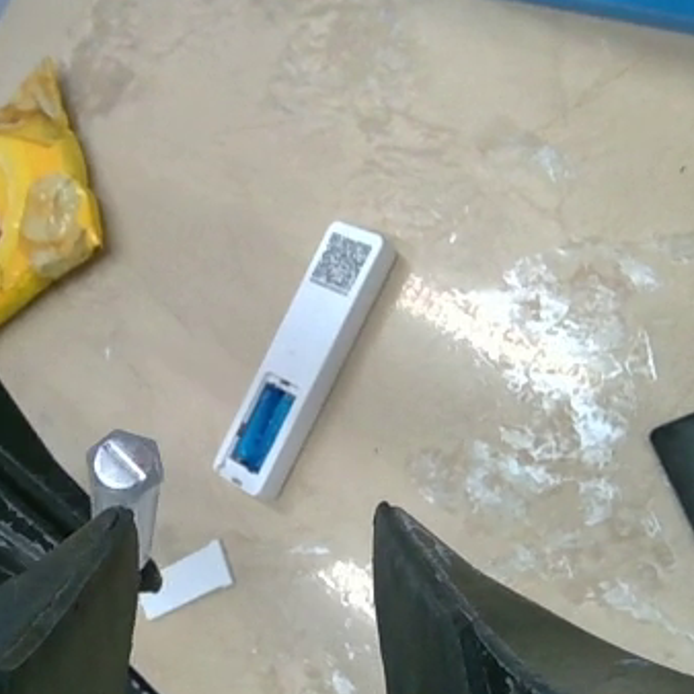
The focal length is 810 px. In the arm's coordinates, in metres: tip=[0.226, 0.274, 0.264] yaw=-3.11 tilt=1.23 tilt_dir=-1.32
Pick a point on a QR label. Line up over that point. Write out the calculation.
QR label: at (345, 257)
Going straight down, the gripper lands at: (555, 601)
Offset right in the picture: about -0.080 m
Offset up in the picture: about 0.175 m
Picture right, in the arm's axes = (cos(yaw), sin(yaw)) = (cos(-3.11), sin(-3.11)) = (-1.000, -0.032)
Picture up, in the arm's axes = (-sin(yaw), cos(yaw)) = (0.032, -1.000)
Move = offset right * picture right + offset up * picture up = -0.080 * (-1.000, -0.032) + 0.175 * (0.032, -1.000) = (0.086, -0.172) m
Target = tip + move = (0.226, 0.274) + (0.086, -0.172) = (0.312, 0.102) m
Length of the move = sqrt(0.086^2 + (-0.172)^2) = 0.192 m
Lined up already (within 0.02 m)? 0.192 >= 0.02, so no
